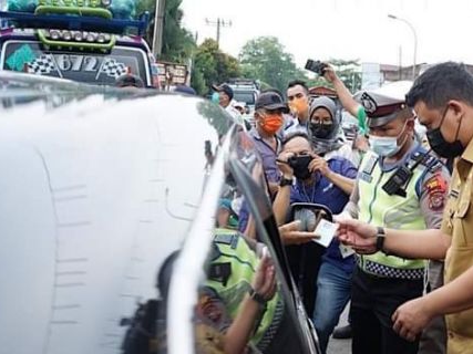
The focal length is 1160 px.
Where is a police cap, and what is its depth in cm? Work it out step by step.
Pixel: (384, 102)
Opposite edges: (366, 114), (412, 84)
Size in the image = sqrt((412 - 366)^2 + (114 - 84)^2) = 55 px
Actual size: about 20.7 cm
Distance from the camera = focal length * actual size / size in the image = 1160 * 20.7 / 55 = 436.6 cm
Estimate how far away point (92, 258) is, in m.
2.298
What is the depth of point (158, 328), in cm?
221.4
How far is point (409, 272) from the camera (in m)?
4.288
